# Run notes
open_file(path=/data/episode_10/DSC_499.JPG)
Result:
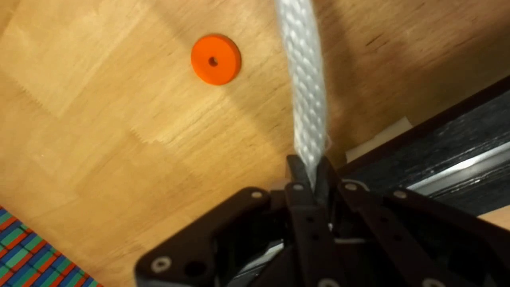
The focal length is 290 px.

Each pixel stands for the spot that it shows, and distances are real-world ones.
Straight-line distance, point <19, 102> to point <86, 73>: 9.9 centimeters.
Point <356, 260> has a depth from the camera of 8.8 centimeters.
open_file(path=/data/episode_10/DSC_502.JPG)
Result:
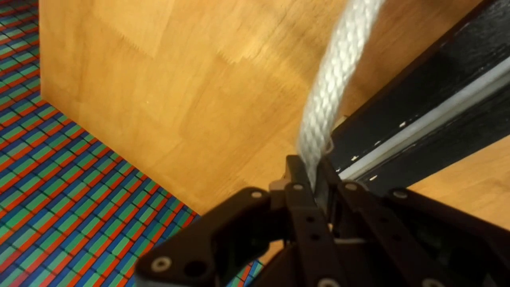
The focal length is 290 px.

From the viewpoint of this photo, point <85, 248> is 64.6 centimeters away.
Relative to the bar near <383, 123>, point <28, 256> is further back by 40.0 centimeters.
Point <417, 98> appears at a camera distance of 17.6 centimeters.
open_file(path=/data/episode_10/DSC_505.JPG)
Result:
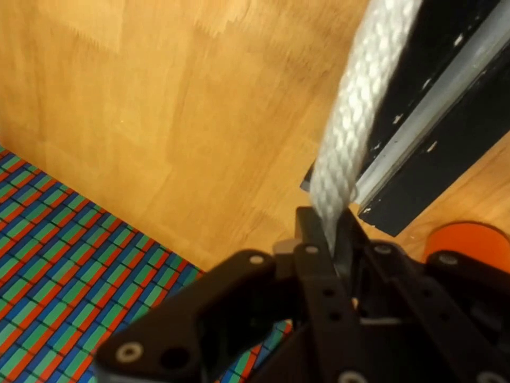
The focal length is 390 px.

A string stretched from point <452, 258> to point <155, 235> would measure 39.5 centimeters.
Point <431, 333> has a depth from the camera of 8.2 centimeters.
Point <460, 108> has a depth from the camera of 18.1 centimeters.
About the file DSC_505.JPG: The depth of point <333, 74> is 25.7 centimeters.
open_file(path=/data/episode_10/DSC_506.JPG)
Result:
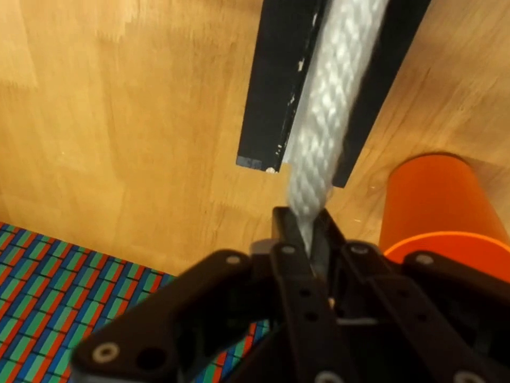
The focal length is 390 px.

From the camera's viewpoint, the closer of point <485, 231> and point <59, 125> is point <485, 231>.
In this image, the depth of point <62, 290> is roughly 72.8 centimeters.
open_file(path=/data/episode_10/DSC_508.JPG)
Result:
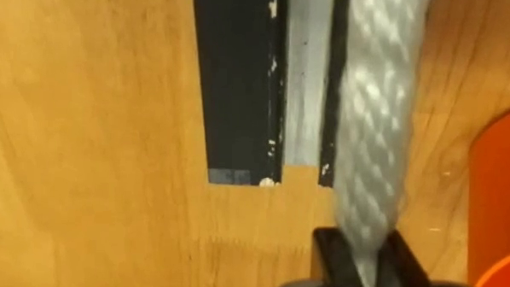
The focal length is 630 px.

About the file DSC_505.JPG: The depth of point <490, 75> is 16.7 centimeters.
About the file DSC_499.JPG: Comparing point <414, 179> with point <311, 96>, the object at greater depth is point <414, 179>.
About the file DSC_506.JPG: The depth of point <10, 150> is 36.9 centimeters.
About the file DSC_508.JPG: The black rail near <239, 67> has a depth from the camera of 20.1 centimeters.
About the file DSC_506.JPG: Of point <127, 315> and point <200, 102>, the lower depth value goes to point <127, 315>.
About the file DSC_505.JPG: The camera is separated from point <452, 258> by 12.0 centimeters.
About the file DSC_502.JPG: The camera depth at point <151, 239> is 71.9 centimeters.
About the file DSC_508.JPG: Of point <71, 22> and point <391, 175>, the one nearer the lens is point <391, 175>.
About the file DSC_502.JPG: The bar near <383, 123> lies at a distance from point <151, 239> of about 67.3 centimeters.
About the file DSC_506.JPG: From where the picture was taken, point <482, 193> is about 25.5 centimeters away.
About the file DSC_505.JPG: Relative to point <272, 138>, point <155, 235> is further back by 15.9 centimeters.
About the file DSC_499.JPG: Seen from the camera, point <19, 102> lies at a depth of 30.0 centimeters.
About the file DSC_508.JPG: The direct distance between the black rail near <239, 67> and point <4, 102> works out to 15.2 centimeters.
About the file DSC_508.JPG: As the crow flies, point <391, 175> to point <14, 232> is 28.1 centimeters.
